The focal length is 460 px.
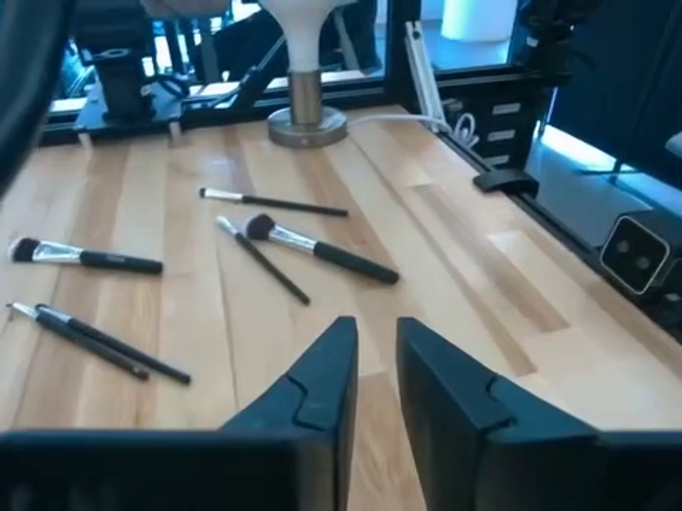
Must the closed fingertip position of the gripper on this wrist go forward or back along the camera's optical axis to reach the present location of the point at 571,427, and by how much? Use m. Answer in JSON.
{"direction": "back", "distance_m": 0.051}

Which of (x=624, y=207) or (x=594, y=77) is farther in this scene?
(x=594, y=77)

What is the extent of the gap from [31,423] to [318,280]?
7.77 inches

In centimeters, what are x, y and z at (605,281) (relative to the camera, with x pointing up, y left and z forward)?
(-1.9, -19.5, 33.9)

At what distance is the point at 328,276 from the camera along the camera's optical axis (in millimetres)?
350

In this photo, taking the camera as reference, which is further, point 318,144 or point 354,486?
point 318,144

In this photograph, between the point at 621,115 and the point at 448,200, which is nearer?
the point at 448,200

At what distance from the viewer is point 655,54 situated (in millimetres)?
1907

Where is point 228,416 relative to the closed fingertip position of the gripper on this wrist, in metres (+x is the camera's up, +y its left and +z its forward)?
(-0.069, 0.072, 0.145)

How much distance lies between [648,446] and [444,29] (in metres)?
4.029

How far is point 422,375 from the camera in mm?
84

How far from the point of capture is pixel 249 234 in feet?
1.269

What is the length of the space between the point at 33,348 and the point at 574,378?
340 mm

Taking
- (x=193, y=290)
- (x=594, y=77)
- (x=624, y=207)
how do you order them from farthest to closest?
1. (x=594, y=77)
2. (x=624, y=207)
3. (x=193, y=290)

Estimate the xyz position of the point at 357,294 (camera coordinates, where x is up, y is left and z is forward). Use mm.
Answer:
(-28, -12, 333)

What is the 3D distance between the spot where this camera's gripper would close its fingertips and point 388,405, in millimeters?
163

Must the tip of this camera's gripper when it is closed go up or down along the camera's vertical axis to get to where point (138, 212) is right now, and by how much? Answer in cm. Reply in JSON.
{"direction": "up", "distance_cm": 6.1}

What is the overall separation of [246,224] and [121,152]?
236 mm

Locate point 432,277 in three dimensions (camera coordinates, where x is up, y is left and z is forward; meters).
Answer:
(-0.017, -0.068, 0.346)

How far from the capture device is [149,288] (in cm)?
34.2

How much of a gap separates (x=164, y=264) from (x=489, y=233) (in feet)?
0.883

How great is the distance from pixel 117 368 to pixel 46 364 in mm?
47

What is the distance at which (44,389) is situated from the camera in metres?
0.270

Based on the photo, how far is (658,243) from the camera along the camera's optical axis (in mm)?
292

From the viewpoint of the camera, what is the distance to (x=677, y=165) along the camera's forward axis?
6.327 ft

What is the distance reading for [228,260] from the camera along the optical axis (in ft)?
1.210

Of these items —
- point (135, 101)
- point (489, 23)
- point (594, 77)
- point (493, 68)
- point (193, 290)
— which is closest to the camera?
point (193, 290)
